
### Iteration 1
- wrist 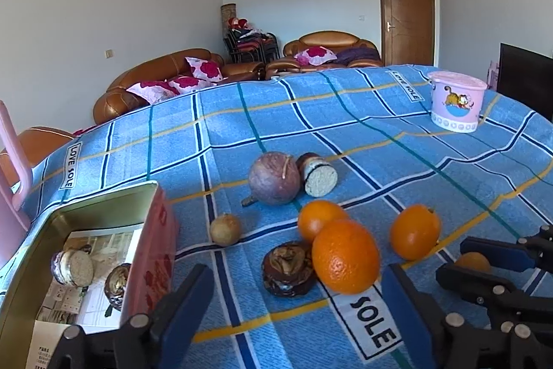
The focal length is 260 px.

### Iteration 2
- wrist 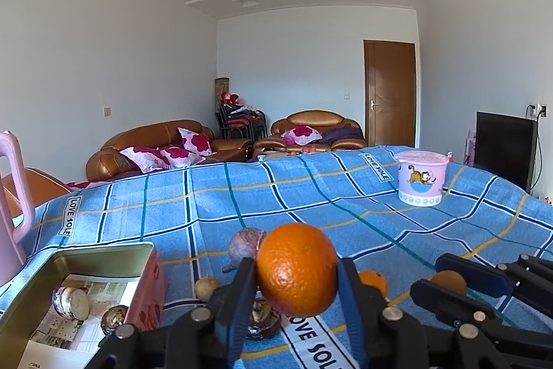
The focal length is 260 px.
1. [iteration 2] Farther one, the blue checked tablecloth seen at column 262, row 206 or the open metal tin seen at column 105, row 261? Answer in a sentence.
In terms of distance to the camera, between the blue checked tablecloth seen at column 262, row 206 and the open metal tin seen at column 105, row 261 the larger belongs to the blue checked tablecloth.
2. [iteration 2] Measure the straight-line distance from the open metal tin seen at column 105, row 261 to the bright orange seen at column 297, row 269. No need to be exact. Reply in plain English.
Straight-line distance, the open metal tin seen at column 105, row 261 to the bright orange seen at column 297, row 269: 25 centimeters.
